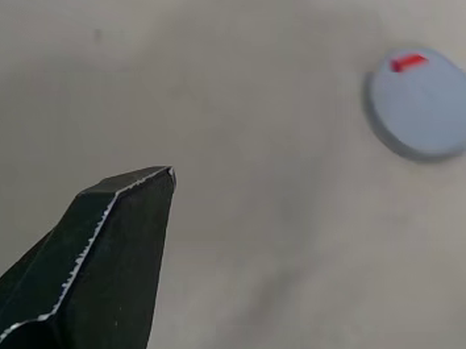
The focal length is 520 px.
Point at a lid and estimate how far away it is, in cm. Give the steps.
Position in the image: (421, 102)
Opposite edges: (406, 49), (434, 161)
Size in pixels = √((434 − 406)² + (161 − 49)²) = 115 px
True size ≈ 5.1 cm
Distance from the camera = focal length × true size / size in pixels = 520 × 5.1 / 115 = 23.1 cm
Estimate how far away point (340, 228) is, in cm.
19.1
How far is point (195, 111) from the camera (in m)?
0.195
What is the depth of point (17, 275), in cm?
6.2
